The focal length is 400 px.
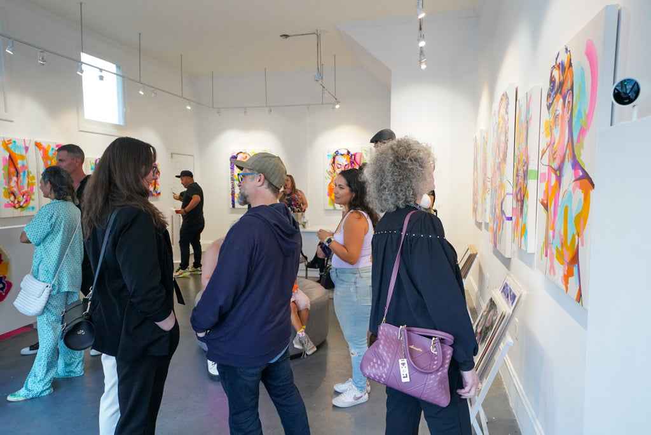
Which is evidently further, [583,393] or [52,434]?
[52,434]

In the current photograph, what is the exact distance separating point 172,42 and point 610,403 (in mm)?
7687

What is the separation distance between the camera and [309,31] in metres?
6.41

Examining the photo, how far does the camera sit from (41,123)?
5.36 metres

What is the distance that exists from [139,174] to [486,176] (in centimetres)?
323

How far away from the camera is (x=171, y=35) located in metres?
6.54

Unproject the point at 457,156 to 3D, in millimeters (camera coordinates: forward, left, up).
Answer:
(5695, -1884, 876)

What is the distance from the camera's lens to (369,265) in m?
2.79

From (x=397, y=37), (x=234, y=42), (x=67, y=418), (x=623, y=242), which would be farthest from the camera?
(x=234, y=42)

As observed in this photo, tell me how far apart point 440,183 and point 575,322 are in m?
4.20

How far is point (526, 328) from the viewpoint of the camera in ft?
8.61

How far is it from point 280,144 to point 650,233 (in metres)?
8.61

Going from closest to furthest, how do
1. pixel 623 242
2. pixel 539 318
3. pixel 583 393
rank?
pixel 623 242 → pixel 583 393 → pixel 539 318

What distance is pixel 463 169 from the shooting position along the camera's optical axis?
18.6ft

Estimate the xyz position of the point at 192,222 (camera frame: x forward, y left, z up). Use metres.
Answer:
(7.68, 2.55, -0.09)

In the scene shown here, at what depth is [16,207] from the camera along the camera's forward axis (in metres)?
4.98

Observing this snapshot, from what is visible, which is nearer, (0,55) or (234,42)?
(0,55)

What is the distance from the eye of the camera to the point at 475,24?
218 inches

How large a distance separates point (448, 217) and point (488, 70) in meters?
2.10

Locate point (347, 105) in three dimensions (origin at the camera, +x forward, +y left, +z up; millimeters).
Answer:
(8469, -466, 2369)

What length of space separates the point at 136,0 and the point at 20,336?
171 inches

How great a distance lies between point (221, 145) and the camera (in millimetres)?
9266

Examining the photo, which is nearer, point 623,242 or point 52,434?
point 623,242
